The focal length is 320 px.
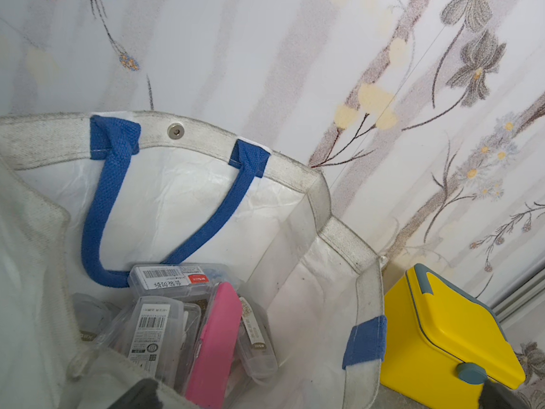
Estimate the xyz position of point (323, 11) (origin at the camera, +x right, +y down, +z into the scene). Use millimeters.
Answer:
(72, -243, 433)

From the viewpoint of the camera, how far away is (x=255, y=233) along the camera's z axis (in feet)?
1.304

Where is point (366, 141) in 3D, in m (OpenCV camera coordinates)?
(0.162, -0.099, 0.528)

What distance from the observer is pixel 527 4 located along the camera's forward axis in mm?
420

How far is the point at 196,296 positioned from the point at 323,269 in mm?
145

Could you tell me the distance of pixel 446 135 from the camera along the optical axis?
0.523 meters

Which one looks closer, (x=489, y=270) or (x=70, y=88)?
(x=70, y=88)

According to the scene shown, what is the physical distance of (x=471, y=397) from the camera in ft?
1.548

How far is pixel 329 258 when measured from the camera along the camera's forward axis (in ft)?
1.069

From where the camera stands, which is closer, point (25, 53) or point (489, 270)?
point (25, 53)

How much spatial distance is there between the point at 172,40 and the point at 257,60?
0.112 m

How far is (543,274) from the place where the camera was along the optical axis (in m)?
0.679

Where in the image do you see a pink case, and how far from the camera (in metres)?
(215, 341), 0.324 metres

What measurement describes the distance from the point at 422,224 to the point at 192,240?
0.466m

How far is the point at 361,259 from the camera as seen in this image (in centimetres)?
30.6

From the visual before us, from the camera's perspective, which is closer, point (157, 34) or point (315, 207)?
point (315, 207)

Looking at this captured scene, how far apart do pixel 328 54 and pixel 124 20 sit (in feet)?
0.877

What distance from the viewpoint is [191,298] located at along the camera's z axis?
363mm
